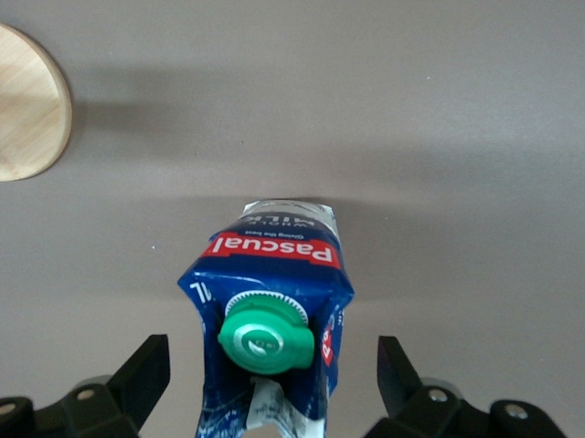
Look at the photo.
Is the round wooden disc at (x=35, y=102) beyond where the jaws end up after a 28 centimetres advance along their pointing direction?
no
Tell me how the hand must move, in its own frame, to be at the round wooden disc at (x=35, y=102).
left: 19.9 centimetres / up: 14.8 centimetres / forward: 13.1 centimetres
